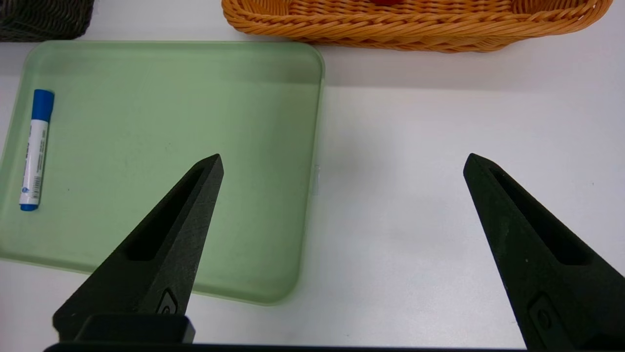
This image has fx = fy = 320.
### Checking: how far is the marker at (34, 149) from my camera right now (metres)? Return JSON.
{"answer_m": 0.367}

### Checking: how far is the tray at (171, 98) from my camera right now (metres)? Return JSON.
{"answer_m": 0.364}

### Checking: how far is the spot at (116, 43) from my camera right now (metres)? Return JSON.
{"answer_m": 0.380}

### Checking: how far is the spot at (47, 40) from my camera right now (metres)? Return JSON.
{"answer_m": 0.401}

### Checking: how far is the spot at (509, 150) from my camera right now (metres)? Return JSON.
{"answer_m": 0.296}

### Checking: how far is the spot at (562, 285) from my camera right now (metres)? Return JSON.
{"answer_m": 0.065}

